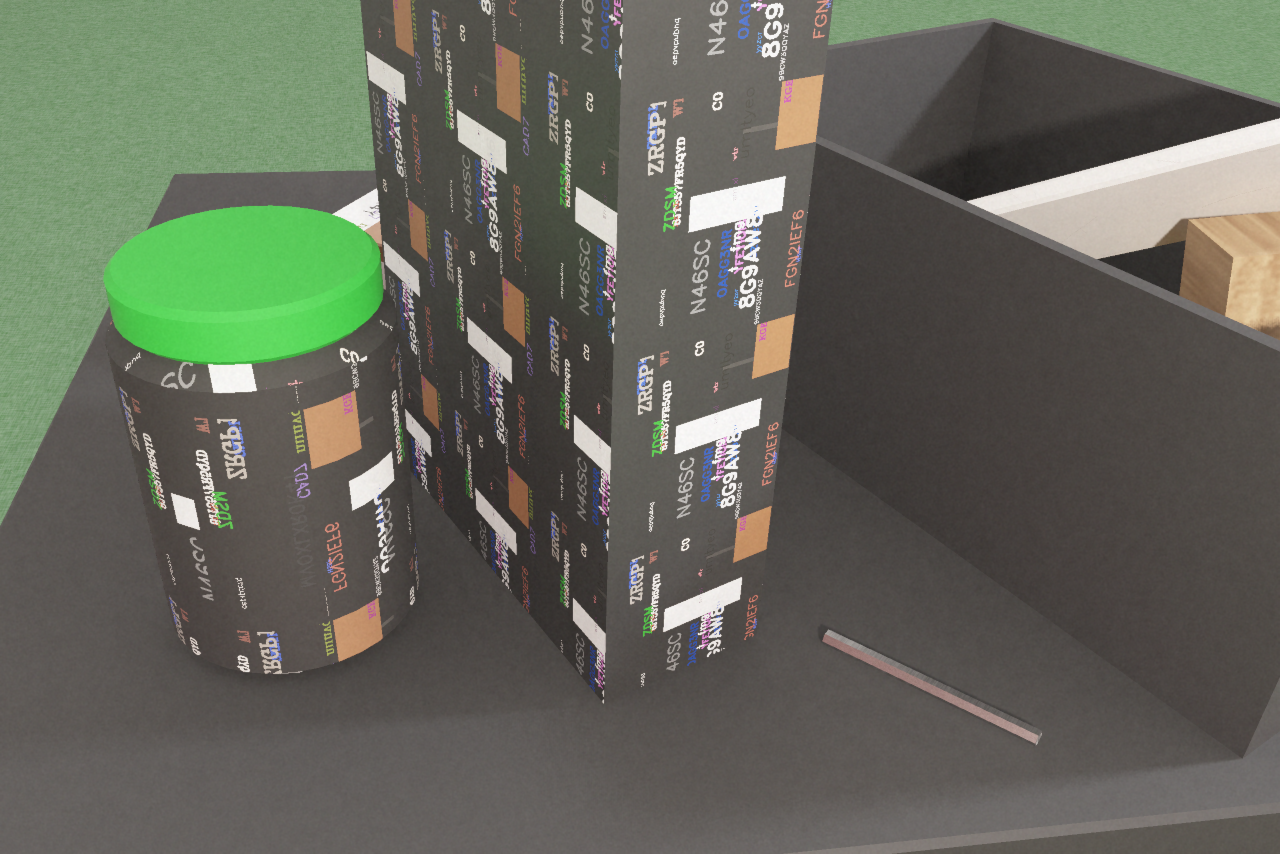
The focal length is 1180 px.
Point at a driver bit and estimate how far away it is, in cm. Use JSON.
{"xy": [933, 688], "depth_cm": 35.5}
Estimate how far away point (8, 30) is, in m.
3.251
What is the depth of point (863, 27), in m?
3.617
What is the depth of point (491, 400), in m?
0.358
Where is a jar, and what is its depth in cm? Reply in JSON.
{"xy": [267, 432], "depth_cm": 30.3}
